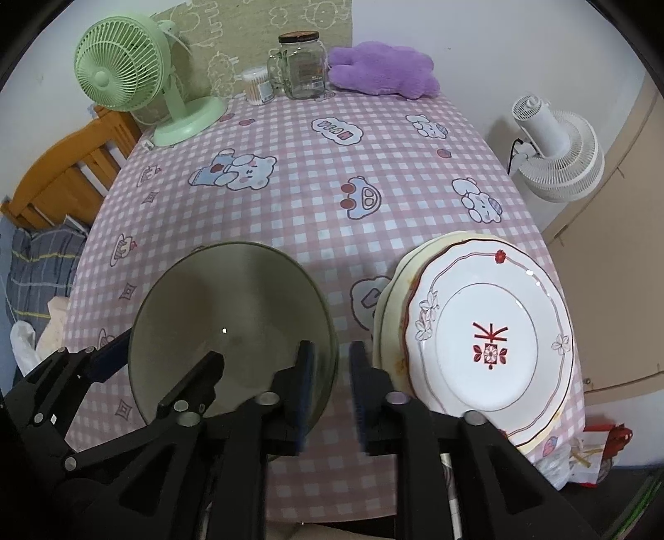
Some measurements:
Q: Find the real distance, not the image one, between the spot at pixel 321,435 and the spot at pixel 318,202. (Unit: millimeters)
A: It comes to 238 mm.
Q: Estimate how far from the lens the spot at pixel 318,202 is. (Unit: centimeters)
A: Around 28.2 cm.
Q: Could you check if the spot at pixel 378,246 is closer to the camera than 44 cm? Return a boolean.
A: true
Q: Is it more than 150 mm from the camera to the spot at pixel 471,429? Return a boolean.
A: false
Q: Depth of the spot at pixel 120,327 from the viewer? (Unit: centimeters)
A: I'd estimate 22.7 cm.
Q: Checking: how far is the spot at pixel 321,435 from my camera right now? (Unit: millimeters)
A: 186 mm, roughly.
